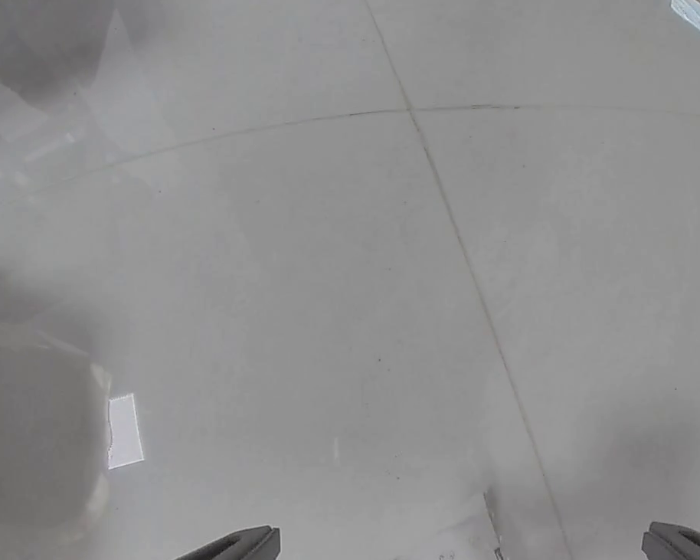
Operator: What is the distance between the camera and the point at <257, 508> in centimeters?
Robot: Roughly 22.6 centimeters from the viewpoint.
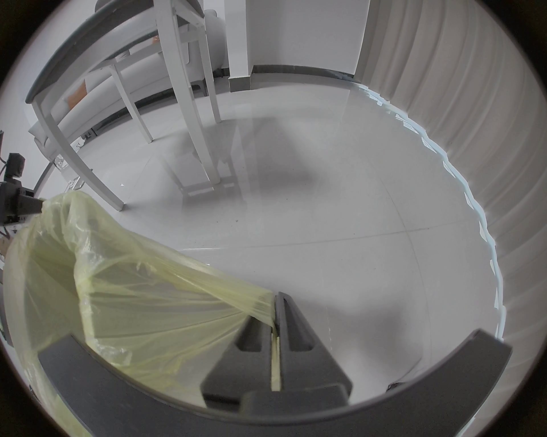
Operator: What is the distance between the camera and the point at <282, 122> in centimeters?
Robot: Roughly 53.1 centimeters from the viewpoint.
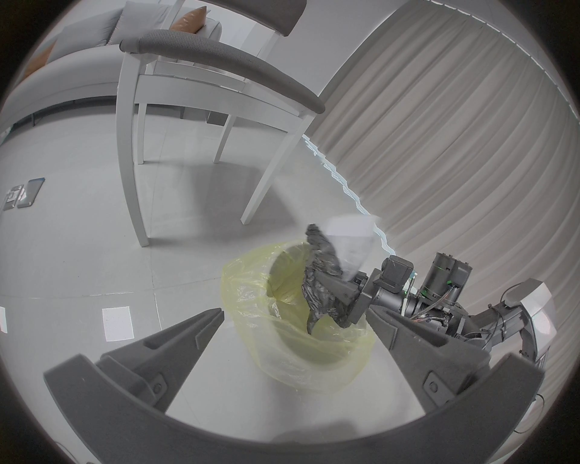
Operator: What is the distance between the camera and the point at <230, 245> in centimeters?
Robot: Roughly 48.6 centimeters from the viewpoint.
